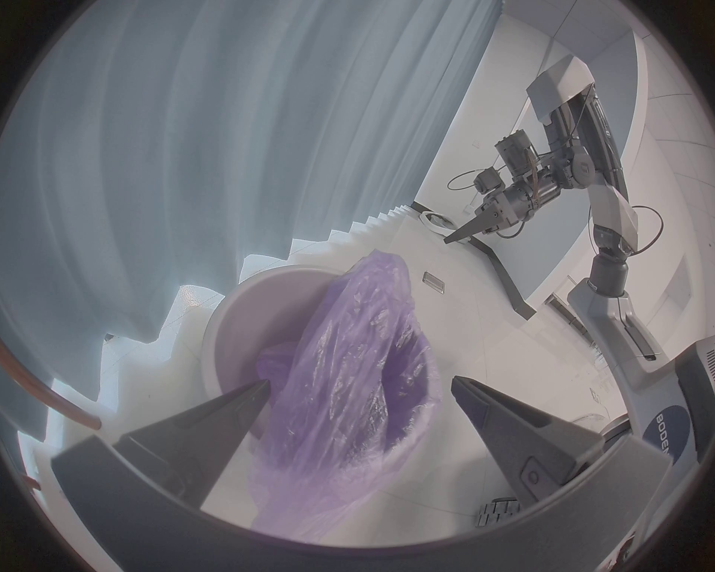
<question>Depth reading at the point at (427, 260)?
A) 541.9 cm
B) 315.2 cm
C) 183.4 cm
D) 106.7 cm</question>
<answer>D</answer>
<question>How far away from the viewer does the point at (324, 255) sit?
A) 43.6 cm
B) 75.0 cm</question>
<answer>B</answer>
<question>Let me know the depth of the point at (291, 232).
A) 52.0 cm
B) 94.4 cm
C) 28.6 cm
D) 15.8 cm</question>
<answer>A</answer>
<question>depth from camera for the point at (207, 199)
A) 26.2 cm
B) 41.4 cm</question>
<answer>A</answer>
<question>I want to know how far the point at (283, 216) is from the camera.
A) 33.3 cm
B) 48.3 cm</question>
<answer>B</answer>
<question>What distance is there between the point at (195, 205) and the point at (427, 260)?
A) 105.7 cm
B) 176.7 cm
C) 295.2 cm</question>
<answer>A</answer>
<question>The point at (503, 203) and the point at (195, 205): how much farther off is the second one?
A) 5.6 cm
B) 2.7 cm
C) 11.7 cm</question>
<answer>A</answer>
